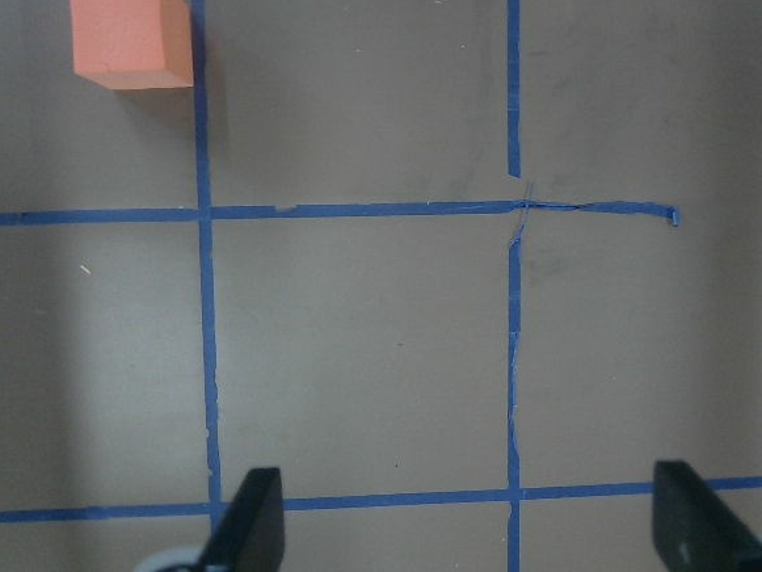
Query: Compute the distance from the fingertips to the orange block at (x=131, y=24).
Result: about 0.381 m
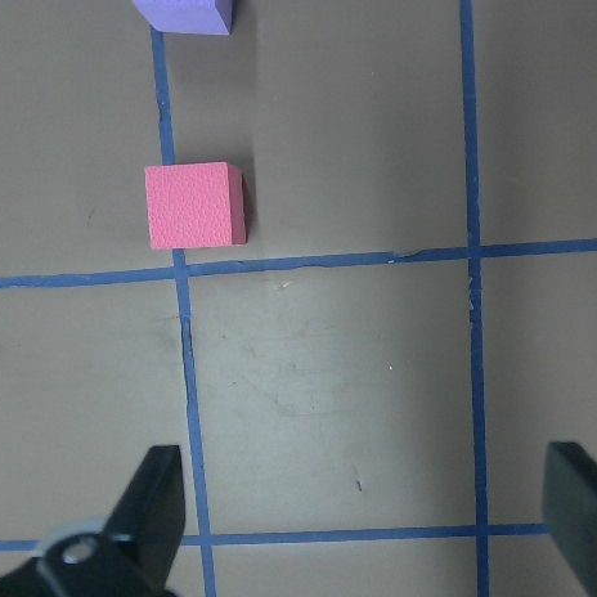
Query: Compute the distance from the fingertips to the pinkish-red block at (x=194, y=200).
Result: about 0.313 m
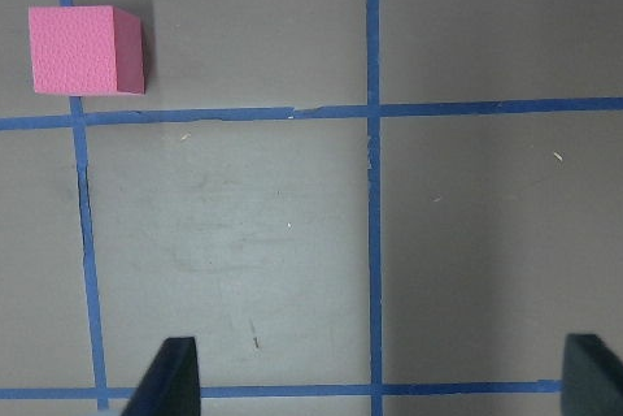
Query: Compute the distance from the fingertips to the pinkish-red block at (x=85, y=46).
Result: about 0.358 m
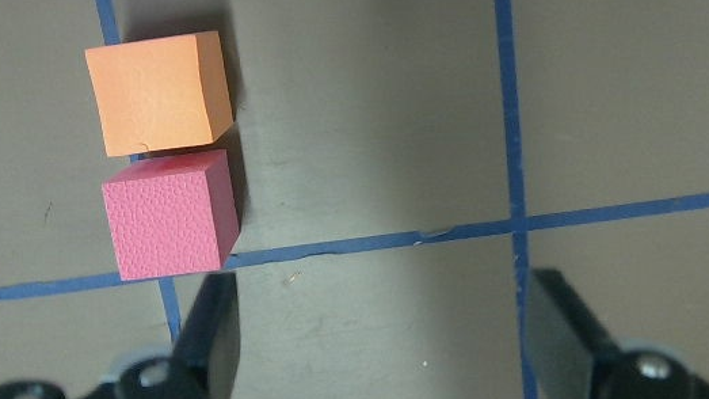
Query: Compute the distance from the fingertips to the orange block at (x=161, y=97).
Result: about 0.226 m
